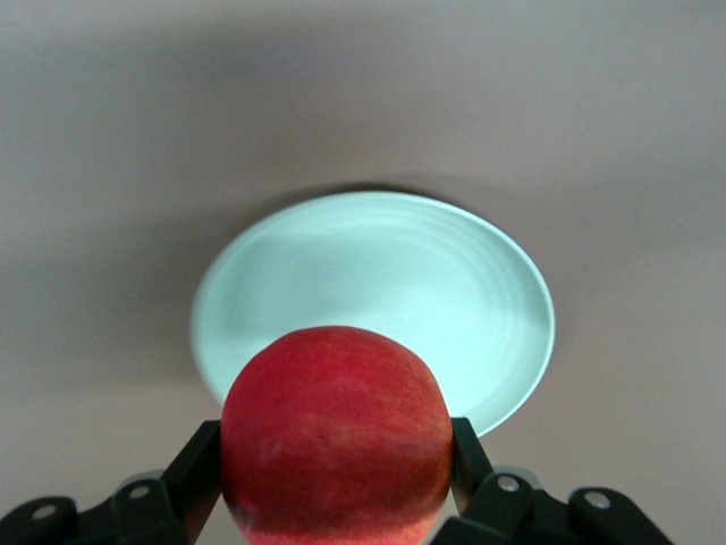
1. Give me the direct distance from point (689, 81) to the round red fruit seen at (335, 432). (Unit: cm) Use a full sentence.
distance from point (689, 81) to the round red fruit seen at (335, 432) is roughly 23.7 centimetres
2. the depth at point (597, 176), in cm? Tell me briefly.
Along the camera's viewing axis, point (597, 176) is 24.0 centimetres out.
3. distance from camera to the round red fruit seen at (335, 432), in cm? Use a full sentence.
By my estimate, the round red fruit seen at (335, 432) is 11.8 centimetres from the camera.
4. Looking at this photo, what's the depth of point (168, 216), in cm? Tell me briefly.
Point (168, 216) lies at roughly 25.5 centimetres from the camera.
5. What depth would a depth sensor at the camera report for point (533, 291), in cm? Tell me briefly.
The image puts point (533, 291) at a depth of 26.0 centimetres.
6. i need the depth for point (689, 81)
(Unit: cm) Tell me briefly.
Point (689, 81) has a depth from the camera of 21.4 centimetres.
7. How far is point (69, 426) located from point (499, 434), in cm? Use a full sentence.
The segment joining point (69, 426) and point (499, 434) has a length of 35.6 centimetres.
